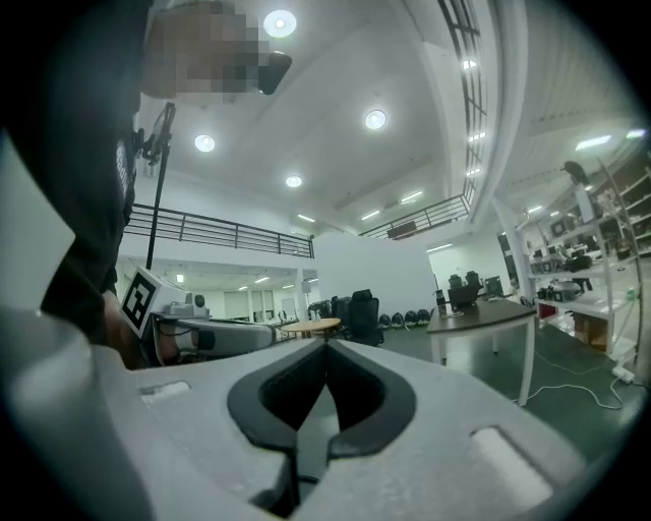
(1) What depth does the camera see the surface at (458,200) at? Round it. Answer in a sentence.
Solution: I'd say 4.5 m.
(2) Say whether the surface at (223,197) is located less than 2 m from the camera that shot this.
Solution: no
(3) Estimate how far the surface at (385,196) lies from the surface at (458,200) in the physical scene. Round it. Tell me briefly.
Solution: Around 3.5 m, point to point.
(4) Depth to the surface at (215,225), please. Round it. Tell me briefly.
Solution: Roughly 3.7 m.
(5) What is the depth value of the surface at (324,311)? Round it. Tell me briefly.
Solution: 4.5 m from the camera.
